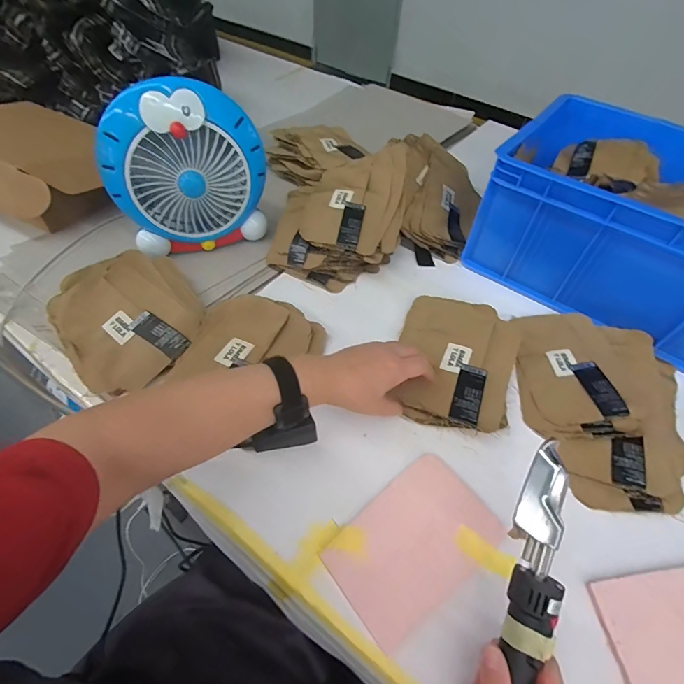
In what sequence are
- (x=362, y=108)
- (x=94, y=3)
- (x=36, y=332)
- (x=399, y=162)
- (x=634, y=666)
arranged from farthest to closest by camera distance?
1. (x=362, y=108)
2. (x=94, y=3)
3. (x=399, y=162)
4. (x=36, y=332)
5. (x=634, y=666)

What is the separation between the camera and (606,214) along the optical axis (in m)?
0.52

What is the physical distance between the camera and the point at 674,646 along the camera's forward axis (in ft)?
1.21

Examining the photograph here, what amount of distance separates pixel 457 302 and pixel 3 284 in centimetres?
74.7

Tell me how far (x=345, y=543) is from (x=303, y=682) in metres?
0.18

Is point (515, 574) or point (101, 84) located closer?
point (515, 574)

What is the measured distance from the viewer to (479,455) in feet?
1.58

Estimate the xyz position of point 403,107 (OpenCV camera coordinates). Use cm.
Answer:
(22.9, -87.9, 146.1)

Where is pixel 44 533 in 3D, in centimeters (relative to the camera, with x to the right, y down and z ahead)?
(-17.9, 11.5, 23.4)

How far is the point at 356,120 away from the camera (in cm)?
144.6

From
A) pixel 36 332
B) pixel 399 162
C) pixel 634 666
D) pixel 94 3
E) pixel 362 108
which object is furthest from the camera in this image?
pixel 362 108

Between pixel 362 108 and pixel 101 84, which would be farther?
pixel 362 108

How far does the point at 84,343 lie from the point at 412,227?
56.2 cm

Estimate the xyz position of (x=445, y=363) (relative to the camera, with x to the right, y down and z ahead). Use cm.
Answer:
(14.1, 2.9, 53.3)

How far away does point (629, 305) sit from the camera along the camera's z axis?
0.58 m

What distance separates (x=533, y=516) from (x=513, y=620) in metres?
0.08

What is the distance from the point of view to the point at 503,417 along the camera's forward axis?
1.626ft

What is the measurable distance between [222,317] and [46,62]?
950mm

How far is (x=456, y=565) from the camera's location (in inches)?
16.02

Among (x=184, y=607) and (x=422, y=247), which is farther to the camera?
(x=422, y=247)

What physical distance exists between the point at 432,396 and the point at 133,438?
0.34m

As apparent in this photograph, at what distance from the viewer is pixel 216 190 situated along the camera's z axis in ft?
2.15

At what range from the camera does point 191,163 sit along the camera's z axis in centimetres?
61.5
